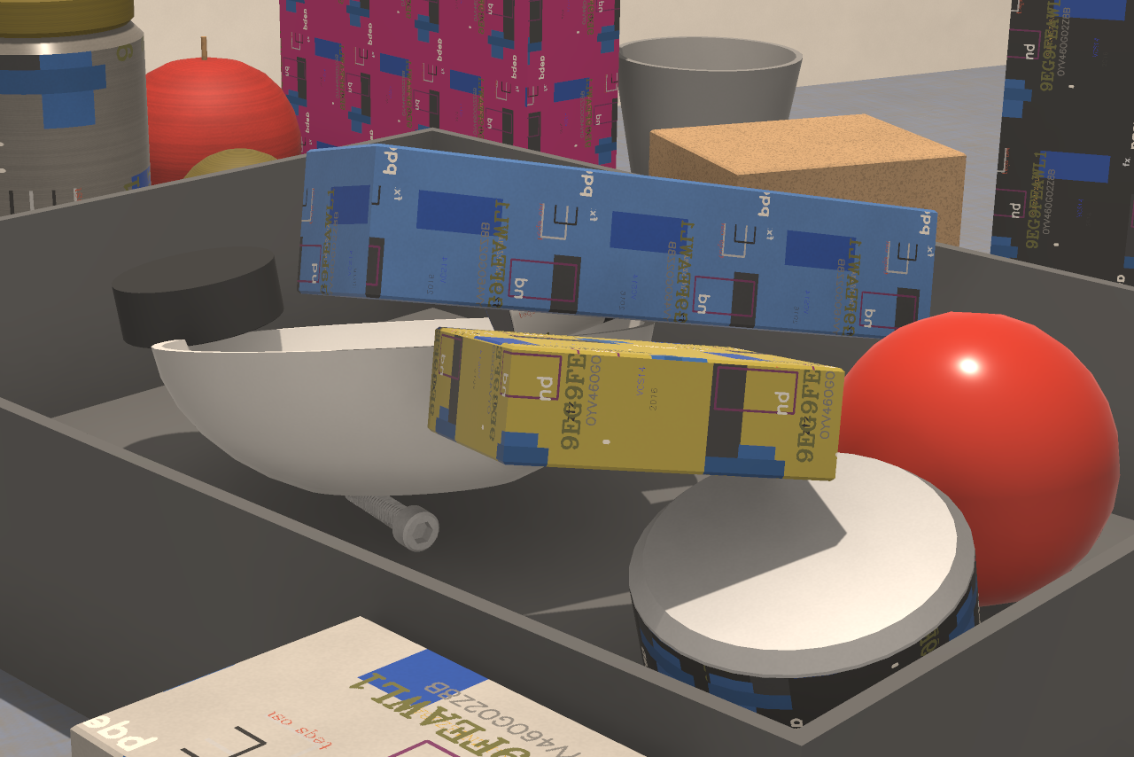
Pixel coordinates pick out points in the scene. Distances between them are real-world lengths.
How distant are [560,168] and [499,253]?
29 mm

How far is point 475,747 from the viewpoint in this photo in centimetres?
39.2

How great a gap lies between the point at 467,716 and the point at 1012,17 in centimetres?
45.9

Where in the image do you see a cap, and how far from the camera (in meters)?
(198, 296), 0.650 meters

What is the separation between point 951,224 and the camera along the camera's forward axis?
78.8 cm

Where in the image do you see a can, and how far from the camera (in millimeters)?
[802, 585], 511 millimeters

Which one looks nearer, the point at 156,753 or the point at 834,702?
the point at 156,753

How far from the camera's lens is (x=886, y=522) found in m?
0.526

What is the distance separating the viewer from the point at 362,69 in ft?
3.297

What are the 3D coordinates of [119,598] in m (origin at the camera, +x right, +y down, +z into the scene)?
(-0.107, 0.053, 0.512)

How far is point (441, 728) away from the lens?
39.9 cm

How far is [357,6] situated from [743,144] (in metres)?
0.280

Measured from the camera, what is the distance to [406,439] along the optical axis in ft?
1.890

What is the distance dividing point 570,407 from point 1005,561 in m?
0.138

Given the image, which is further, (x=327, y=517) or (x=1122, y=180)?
(x=1122, y=180)

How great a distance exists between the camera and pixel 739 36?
135.2 centimetres

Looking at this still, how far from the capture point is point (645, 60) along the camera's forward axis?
1021mm

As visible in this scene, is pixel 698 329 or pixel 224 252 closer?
pixel 224 252

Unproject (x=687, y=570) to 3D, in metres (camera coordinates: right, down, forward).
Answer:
(0.030, 0.047, 0.523)
